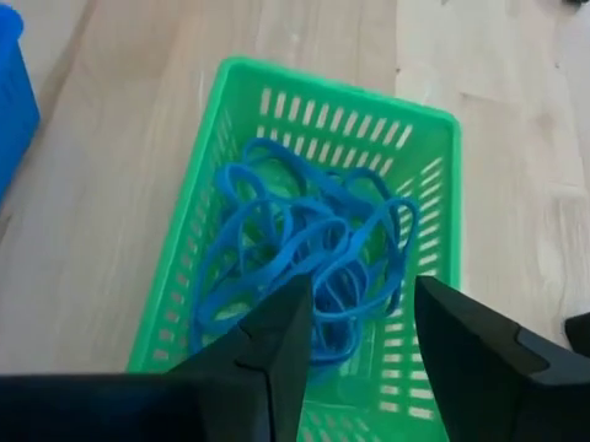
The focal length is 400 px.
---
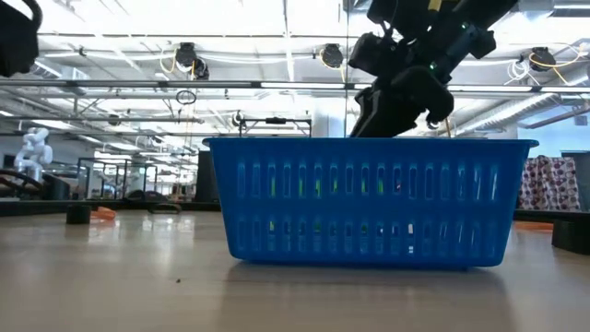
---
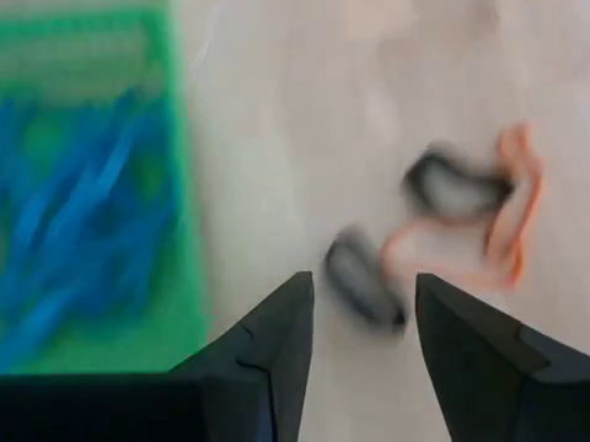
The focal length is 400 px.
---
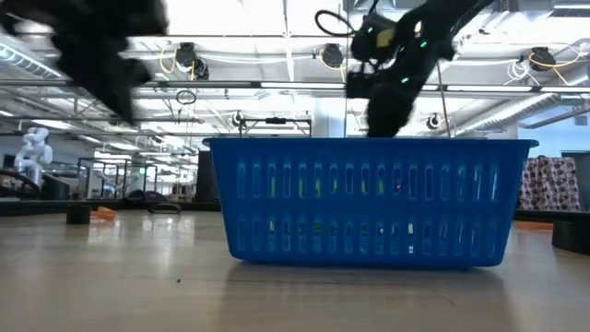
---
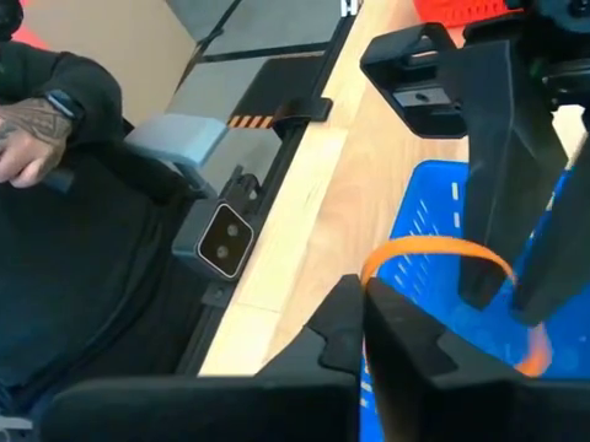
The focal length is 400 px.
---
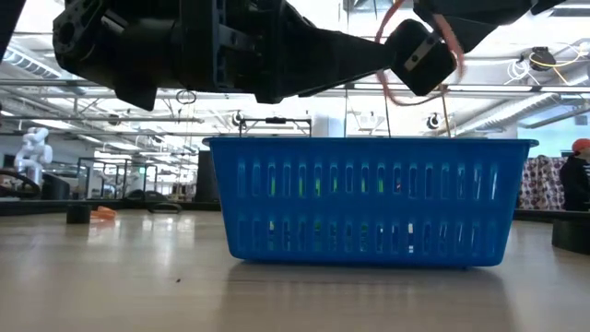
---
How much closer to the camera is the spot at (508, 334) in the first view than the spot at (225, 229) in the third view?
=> 13.7 cm.
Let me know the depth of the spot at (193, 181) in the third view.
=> 21.1 cm.
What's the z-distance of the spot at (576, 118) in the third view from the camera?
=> 21.6 cm.
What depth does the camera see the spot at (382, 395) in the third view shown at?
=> 19.1 cm.
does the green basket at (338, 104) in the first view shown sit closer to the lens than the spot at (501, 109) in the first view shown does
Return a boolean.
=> True
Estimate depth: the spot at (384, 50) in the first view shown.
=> 26.8 cm.
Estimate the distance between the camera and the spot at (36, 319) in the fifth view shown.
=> 61.1 cm.
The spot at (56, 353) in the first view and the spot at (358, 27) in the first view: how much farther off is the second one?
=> 9.5 cm.
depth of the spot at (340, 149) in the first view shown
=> 20.9 cm.
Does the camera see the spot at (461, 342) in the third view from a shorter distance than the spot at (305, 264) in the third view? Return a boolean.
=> True
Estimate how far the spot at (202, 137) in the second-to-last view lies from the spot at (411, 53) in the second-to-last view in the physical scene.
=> 60.5 cm.
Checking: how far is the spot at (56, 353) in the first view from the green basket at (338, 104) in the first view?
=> 16.4 cm.
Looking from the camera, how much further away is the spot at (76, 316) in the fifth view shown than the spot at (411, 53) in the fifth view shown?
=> 48.2 cm.
